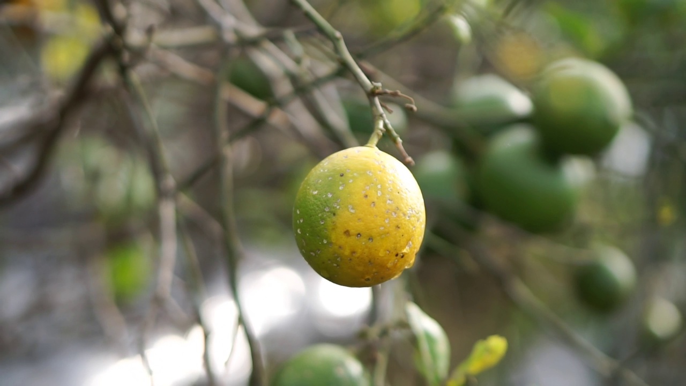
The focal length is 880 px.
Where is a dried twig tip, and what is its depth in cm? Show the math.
Position in the image: (396, 95)
Opposite edges: (372, 88), (416, 105)
Size in the image = sqrt((416 - 372)^2 + (105 - 88)^2) = 47 px
Physical size: about 1.9 cm
Distance = focal length * physical size / size in the image = 880 * 1.9 / 47 = 35.6 cm
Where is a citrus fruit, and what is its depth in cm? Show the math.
Position in the image: (359, 217)
Opposite edges: (355, 286), (364, 146)
Size in the image = sqrt((364 - 355)^2 + (286 - 146)^2) = 140 px
Physical size: about 5.7 cm
Distance = focal length * physical size / size in the image = 880 * 5.7 / 140 = 35.8 cm
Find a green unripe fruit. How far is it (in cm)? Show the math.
Position in the image: (524, 183)
Opposite edges: (490, 141), (561, 225)
Size in the image = sqrt((561 - 490)^2 + (225 - 141)^2) = 110 px
Physical size: about 7.5 cm
Distance = focal length * physical size / size in the image = 880 * 7.5 / 110 = 60.0 cm
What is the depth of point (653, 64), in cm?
76.3
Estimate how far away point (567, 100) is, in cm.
57.8
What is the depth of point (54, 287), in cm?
82.7
